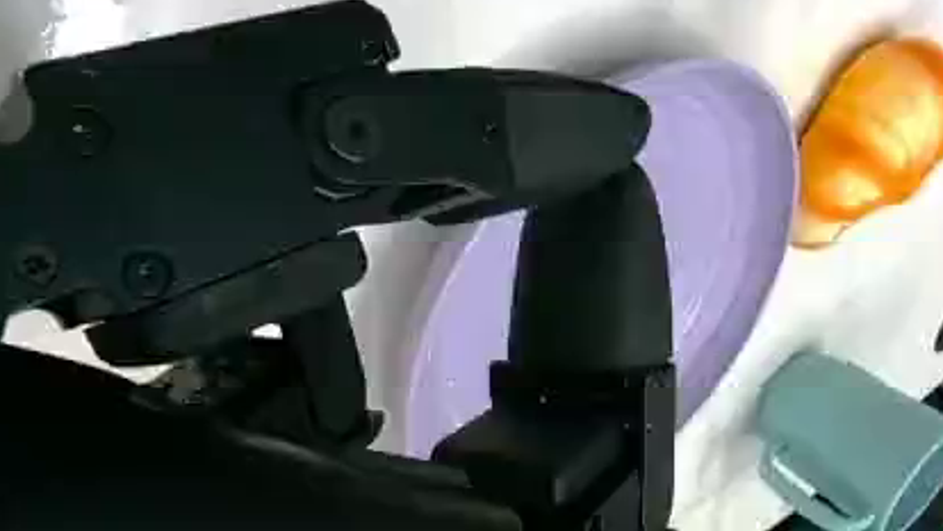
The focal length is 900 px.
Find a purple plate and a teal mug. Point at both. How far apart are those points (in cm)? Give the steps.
Purple plate: pixel (716, 156), depth ≈ 35.0 cm
Teal mug: pixel (859, 456), depth ≈ 47.1 cm
Difference across the image ≈ 16.9 cm
Depth difference = 47.1 - 35.0 = 12.1 cm
Distance = √(difference across the image² + depth difference²) = √(16.9² + 12.1²) = 20.8 cm
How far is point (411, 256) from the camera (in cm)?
28.4
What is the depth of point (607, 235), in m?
0.12
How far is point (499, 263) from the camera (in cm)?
30.8
